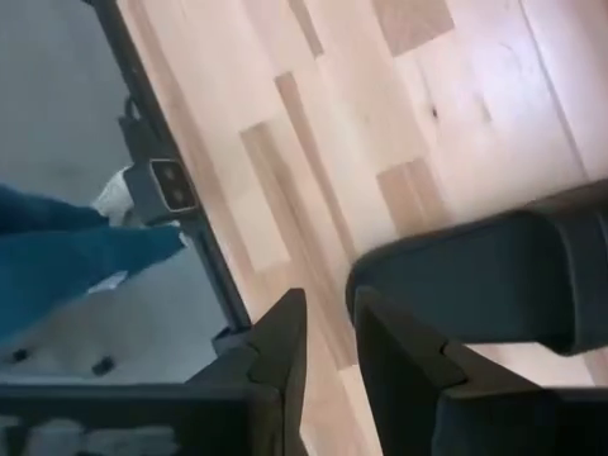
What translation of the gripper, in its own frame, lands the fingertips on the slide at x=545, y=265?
15.0 centimeters right, 5.6 centimeters down, 14.1 centimeters forward
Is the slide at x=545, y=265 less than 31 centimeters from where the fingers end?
Yes
